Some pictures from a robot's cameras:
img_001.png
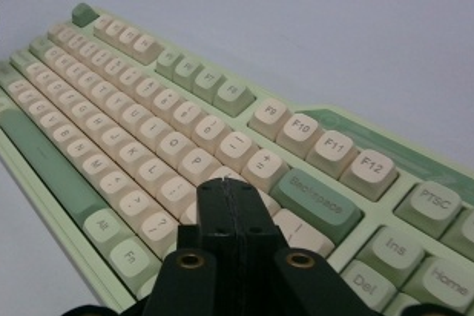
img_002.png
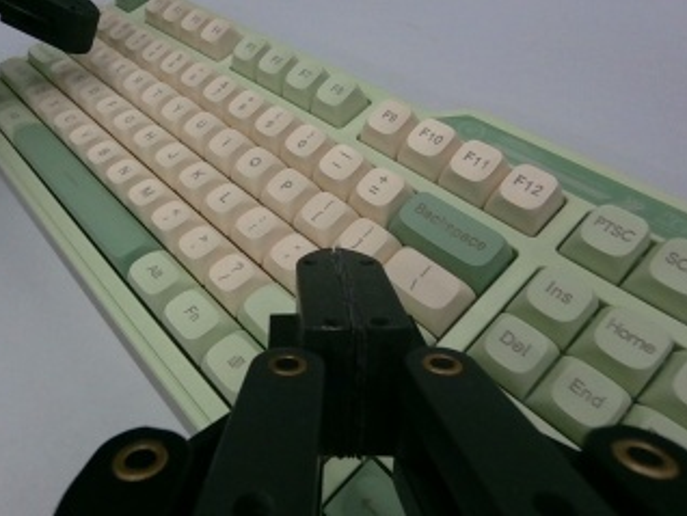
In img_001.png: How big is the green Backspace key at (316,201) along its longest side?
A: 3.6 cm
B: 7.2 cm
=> A
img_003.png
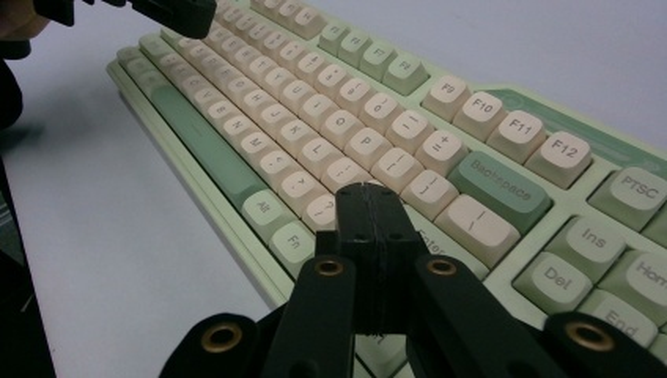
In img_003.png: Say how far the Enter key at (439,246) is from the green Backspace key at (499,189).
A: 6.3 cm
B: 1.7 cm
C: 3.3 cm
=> C
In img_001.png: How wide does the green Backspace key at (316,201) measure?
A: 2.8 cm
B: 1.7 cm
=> B
